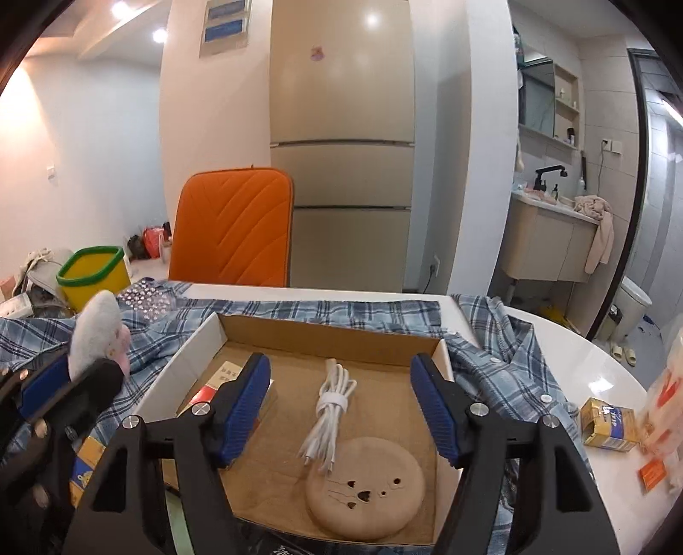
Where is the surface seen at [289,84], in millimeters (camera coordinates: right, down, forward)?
(-182, -716, 705)

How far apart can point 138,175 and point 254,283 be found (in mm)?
3049

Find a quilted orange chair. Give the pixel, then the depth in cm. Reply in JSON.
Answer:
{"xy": [234, 226], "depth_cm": 44.0}

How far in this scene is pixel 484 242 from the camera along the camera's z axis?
41.52 inches

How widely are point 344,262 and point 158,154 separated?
9.626ft

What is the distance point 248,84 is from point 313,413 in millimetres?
1581

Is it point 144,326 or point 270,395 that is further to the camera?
point 144,326

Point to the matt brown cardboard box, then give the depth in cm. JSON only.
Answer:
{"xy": [331, 341], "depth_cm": 25.5}

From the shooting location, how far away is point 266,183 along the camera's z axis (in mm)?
396

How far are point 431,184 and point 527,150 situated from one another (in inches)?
28.74

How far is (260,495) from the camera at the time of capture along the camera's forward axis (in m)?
0.14

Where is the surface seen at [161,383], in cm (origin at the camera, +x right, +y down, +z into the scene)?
(-15.7, 8.3, 17.8)

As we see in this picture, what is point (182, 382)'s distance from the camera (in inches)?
8.07

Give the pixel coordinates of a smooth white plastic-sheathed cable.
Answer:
(328, 405)

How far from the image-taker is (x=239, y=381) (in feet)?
0.30

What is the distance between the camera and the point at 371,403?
219mm

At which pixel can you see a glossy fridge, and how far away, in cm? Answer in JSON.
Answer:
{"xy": [342, 128], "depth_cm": 79.1}

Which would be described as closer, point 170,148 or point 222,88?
point 222,88

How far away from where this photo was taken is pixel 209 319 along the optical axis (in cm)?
25.3

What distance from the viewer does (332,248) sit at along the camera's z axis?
1.02 meters

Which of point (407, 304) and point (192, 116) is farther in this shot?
point (192, 116)
